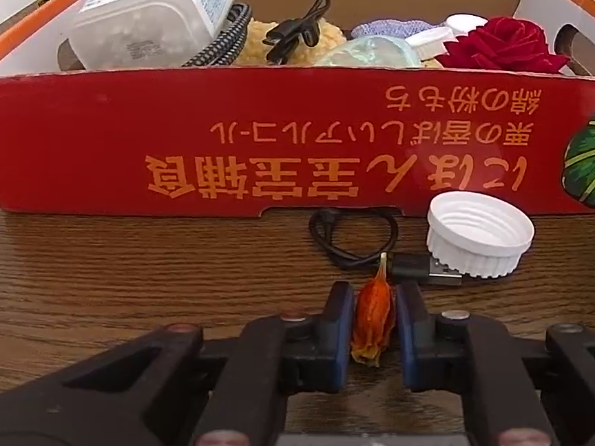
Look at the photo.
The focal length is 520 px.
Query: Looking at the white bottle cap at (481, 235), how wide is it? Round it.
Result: 0.04 metres
